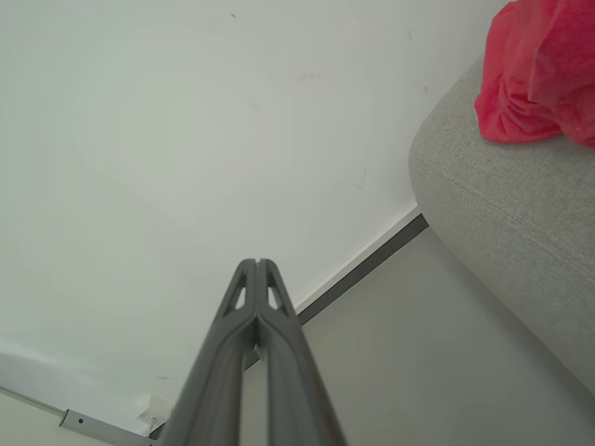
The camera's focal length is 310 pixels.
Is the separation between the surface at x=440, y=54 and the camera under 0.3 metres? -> no
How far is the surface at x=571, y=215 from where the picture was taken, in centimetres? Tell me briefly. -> The surface at x=571, y=215 appears at a camera distance of 20 centimetres.
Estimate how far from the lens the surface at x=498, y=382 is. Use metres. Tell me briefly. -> The surface at x=498, y=382 has a depth from the camera of 0.45 metres.
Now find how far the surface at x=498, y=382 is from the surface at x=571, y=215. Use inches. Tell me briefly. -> From the surface at x=571, y=215 to the surface at x=498, y=382 it is 14 inches.
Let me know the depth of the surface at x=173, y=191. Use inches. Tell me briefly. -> Relative to the camera, the surface at x=173, y=191 sits at a depth of 23 inches.
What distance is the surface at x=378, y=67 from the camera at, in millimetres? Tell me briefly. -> In camera coordinates, the surface at x=378, y=67 has a depth of 549 millimetres.
